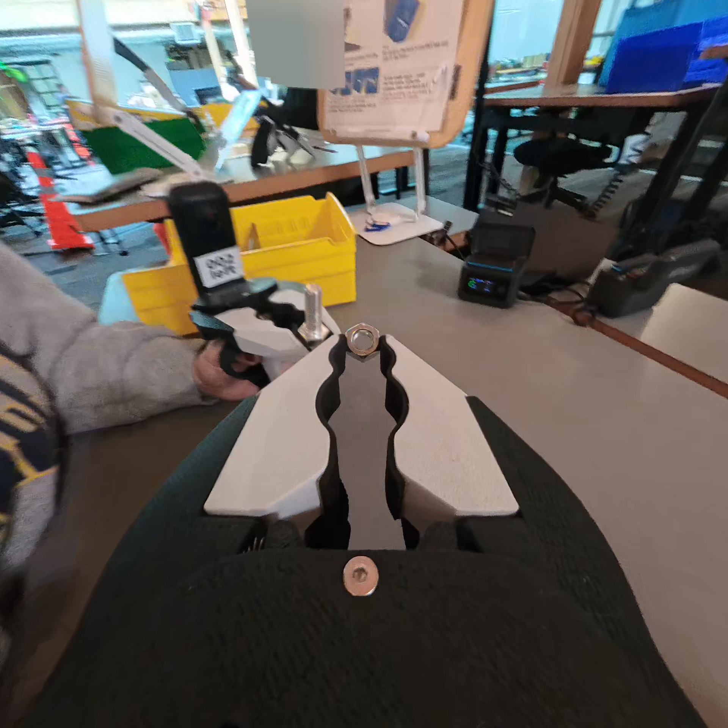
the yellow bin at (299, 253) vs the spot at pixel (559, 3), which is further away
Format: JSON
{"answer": "spot at pixel (559, 3)"}
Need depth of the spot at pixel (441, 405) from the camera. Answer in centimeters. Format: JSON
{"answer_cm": 9.2}
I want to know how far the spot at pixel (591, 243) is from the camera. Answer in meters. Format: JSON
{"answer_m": 0.447}
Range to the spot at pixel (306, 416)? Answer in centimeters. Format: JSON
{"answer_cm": 8.8}
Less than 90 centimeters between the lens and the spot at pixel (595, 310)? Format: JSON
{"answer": true}
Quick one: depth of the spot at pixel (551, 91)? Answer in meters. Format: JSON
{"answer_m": 1.650}
